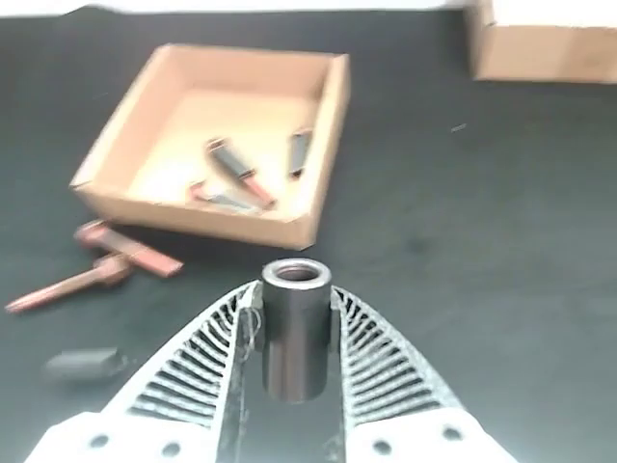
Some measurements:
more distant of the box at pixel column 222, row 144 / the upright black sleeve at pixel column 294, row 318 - the box
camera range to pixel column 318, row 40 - 42.9 centimetres
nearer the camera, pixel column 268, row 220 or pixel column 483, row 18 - pixel column 268, row 220
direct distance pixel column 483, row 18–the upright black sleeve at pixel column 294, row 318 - 32.6 centimetres
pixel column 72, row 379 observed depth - 27.2 centimetres
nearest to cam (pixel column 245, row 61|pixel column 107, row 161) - pixel column 107, row 161
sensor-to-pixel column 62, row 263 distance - 32.7 centimetres
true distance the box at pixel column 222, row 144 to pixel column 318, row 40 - 16.5 centimetres
